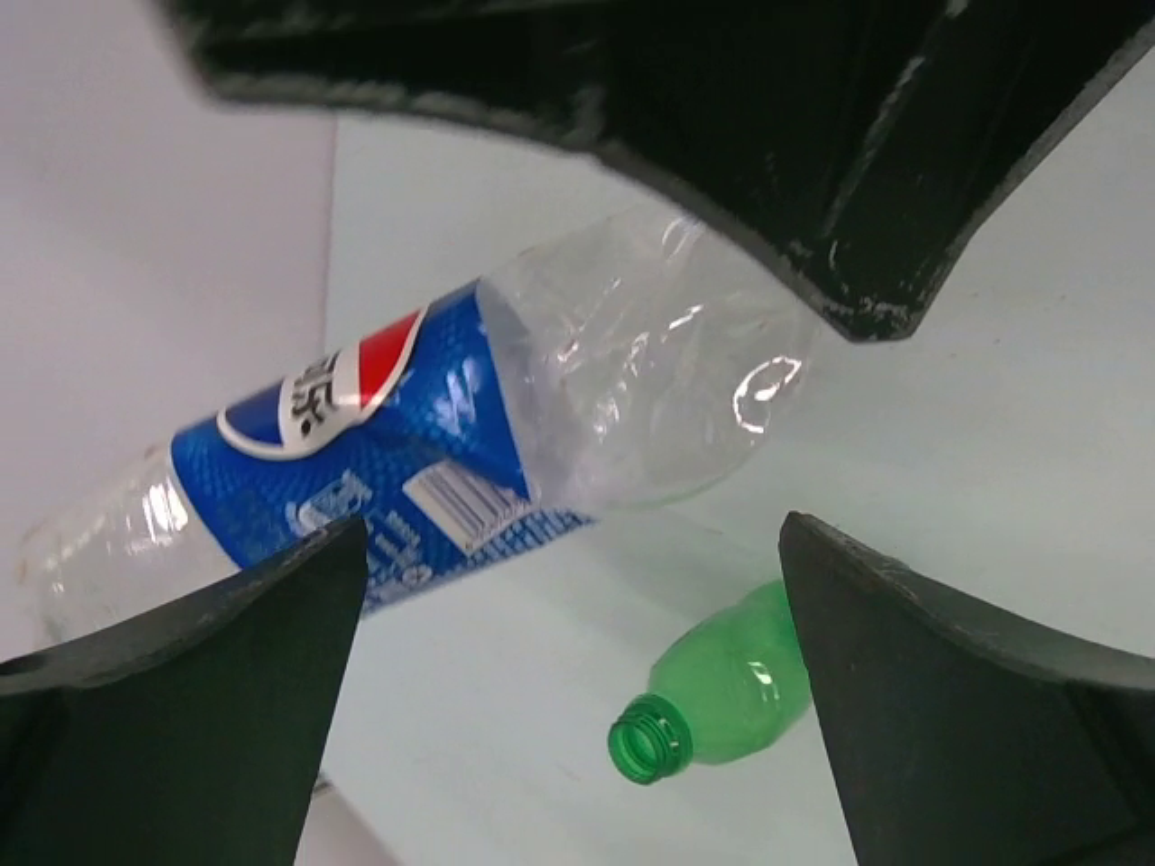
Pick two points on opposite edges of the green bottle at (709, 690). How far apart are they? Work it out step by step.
True size ≈ 5.5 cm
Edge pixels: (678, 640), (749, 755)
Size in pixels = √((749 - 678)² + (755 - 640)²) = 135 px
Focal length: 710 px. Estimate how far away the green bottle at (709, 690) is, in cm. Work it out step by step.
Depth = focal length × true size / size in pixels = 710 × 5.5 / 135 = 28.9 cm
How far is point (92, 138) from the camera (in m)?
0.524
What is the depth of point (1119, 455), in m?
0.290
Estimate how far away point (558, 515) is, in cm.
15.9
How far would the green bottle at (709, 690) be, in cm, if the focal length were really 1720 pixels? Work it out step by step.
Depth = focal length × true size / size in pixels = 1720 × 5.5 / 135 = 70.1 cm
